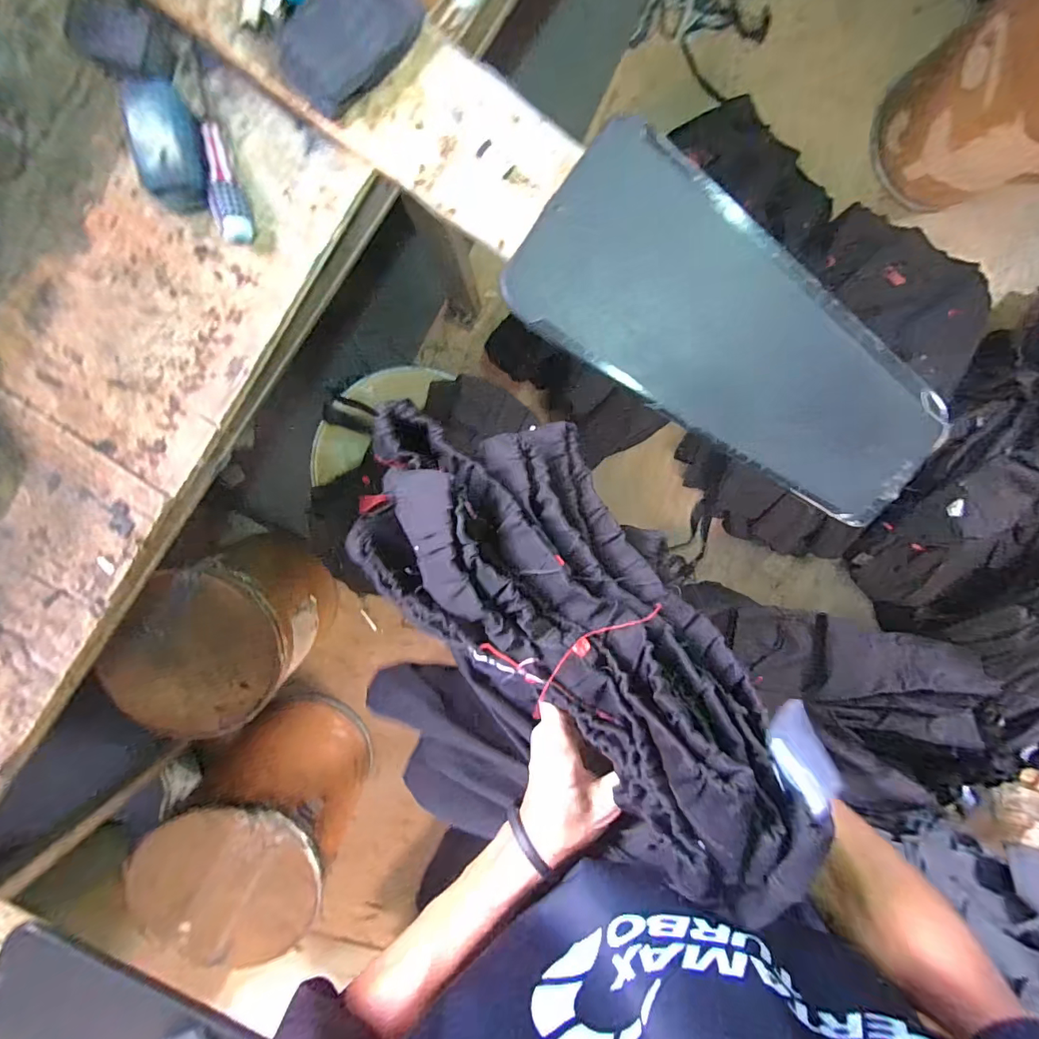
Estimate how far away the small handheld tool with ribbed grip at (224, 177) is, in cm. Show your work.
Endpoints: (201, 122), (249, 245)
Actual size ≈ 12.2 cm
Apparent size = √((249 - 201)² + (245 - 122)²) = 132 px
Focal length ≈ 480 px
Depth = focal length · actual size / apparent size = 480 · 12.2 / 132 = 44.4 cm
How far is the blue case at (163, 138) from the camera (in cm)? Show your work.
Endpoints: (154, 78), (180, 214)
Actual size ≈ 12.6 cm
Apparent size = √((180 - 154)² + (214 - 78)²) = 138 px
Depth = focal length · actual size / apparent size = 480 · 12.6 / 138 = 43.8 cm
